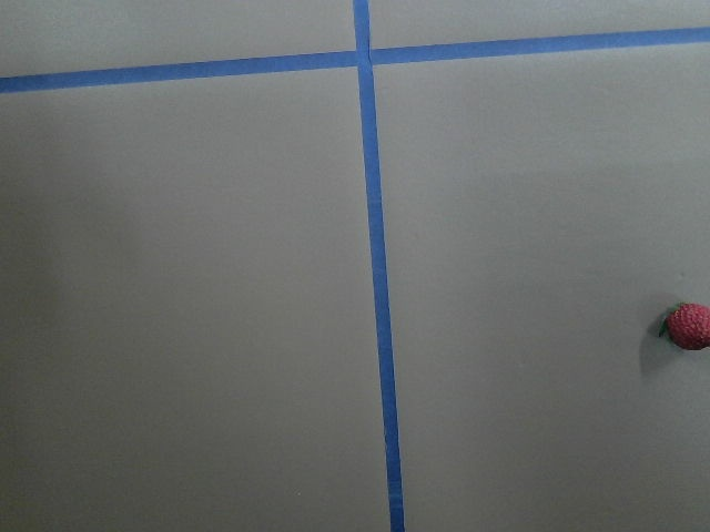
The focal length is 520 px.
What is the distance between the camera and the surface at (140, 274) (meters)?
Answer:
0.344 m.
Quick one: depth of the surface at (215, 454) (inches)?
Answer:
14.0 in.
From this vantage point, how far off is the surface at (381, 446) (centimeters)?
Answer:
35.8 cm.
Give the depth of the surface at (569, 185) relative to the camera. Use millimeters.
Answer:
344 mm.
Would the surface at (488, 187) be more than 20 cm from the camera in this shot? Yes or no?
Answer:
Yes.
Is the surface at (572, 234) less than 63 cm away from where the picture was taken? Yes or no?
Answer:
Yes.
